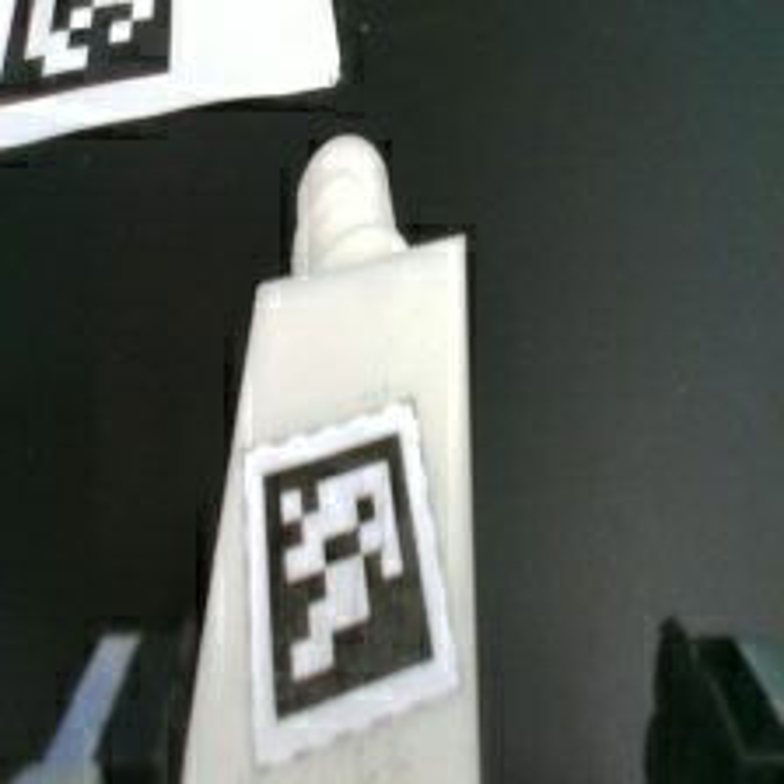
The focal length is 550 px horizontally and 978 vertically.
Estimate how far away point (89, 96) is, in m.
0.16
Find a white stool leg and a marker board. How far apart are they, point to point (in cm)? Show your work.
White stool leg: pixel (351, 456), depth ~ 7.9 cm
Marker board: pixel (141, 64), depth ~ 16.5 cm
Offset in the image plane ~ 9.2 cm
Depth offset = 16.5 - 7.9 = 8.6 cm
Total distance = sqrt(offset in the image plane**2 + depth offset**2) = sqrt(9.2**2 + 8.6**2) = 12.6 cm
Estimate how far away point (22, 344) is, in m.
0.13
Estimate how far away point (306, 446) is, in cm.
8.0
